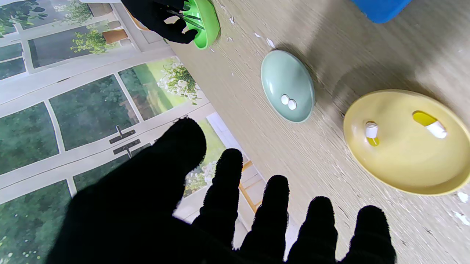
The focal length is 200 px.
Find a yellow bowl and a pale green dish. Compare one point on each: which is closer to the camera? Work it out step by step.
Yellow bowl: pixel (418, 162), depth ≈ 16.5 cm
Pale green dish: pixel (286, 79), depth ≈ 24.7 cm
Depths: 16.5 < 24.7
Closer to the camera: yellow bowl
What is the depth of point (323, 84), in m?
0.209
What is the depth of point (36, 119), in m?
0.620
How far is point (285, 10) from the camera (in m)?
0.206
